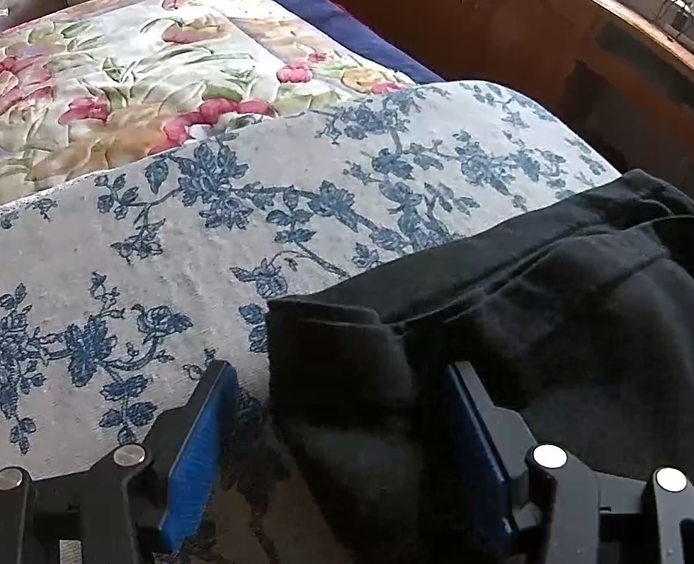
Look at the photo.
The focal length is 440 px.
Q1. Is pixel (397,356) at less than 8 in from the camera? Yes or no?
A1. Yes.

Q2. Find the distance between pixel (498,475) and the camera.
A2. About 2.9 in.

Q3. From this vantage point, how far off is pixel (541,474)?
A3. About 2.8 in.

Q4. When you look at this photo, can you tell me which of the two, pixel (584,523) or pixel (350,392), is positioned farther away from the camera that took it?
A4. Pixel (350,392).

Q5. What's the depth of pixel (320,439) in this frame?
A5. About 4.4 in.

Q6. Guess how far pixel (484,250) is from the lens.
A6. About 6.0 in.

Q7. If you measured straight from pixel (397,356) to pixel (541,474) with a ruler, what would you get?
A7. About 2.2 in.

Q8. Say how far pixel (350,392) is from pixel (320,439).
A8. About 0.6 in.

